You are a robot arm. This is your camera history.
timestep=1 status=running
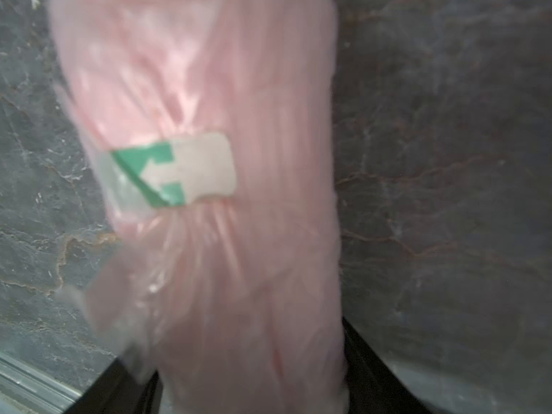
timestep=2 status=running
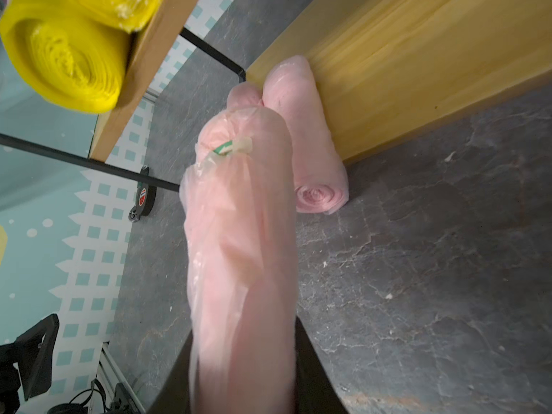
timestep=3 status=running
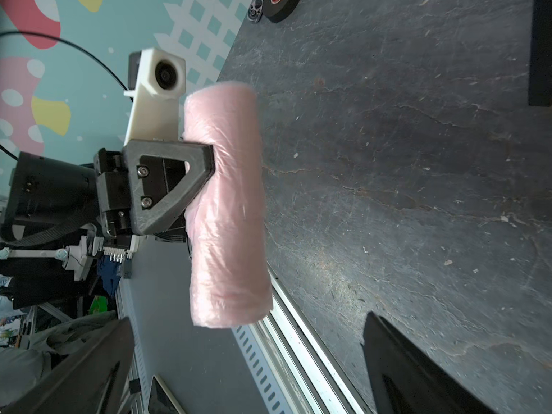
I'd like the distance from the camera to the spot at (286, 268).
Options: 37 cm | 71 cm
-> 37 cm
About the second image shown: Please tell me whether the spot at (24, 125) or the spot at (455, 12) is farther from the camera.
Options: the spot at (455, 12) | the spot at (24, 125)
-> the spot at (24, 125)
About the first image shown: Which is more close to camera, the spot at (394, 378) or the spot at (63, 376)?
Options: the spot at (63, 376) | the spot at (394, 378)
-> the spot at (394, 378)
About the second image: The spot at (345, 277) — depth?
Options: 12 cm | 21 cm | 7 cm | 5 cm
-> 21 cm
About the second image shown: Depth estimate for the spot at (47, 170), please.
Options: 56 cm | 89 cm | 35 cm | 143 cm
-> 56 cm
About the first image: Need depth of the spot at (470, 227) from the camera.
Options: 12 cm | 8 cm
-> 8 cm
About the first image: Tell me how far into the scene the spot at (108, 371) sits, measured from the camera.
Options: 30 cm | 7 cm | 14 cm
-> 7 cm
